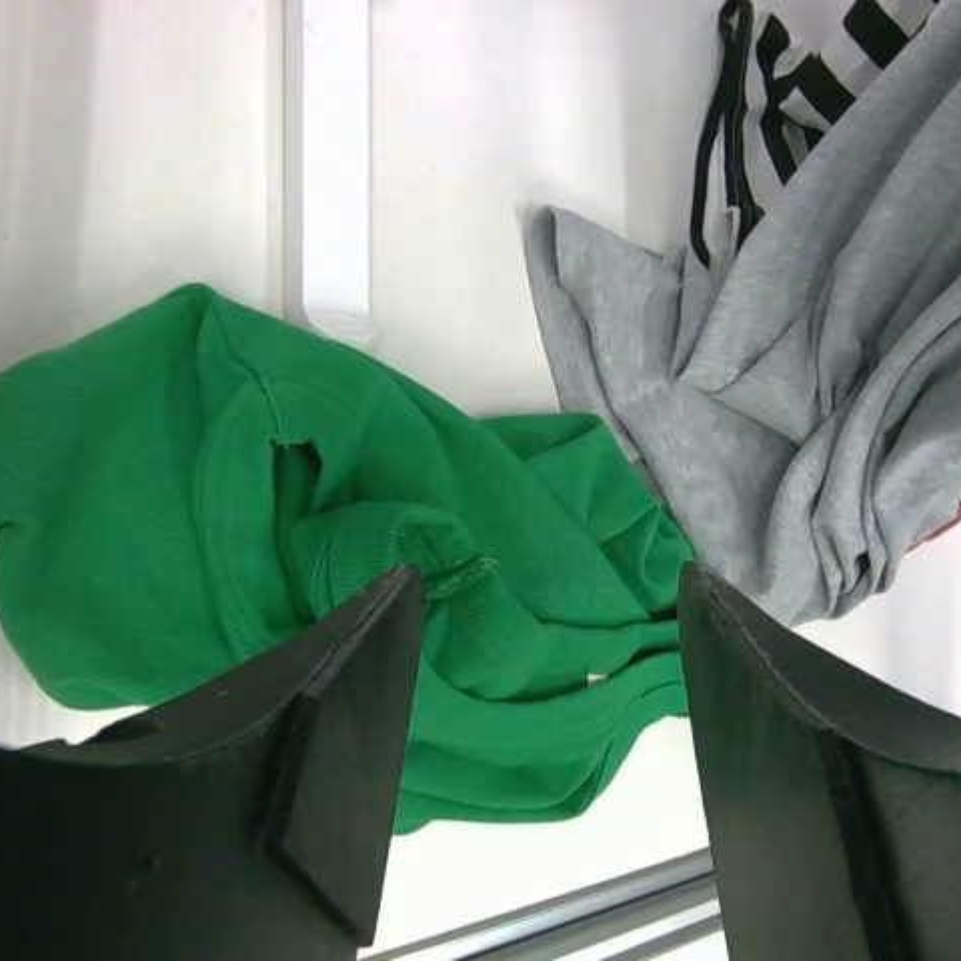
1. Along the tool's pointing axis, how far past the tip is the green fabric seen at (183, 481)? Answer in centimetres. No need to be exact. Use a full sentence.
The green fabric seen at (183, 481) lies ahead of the gripper tips, along the gripper axis, by 9 centimetres.
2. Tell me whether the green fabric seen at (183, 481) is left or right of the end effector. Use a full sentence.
For alignment with the green fabric seen at (183, 481), the direction of travel is left.
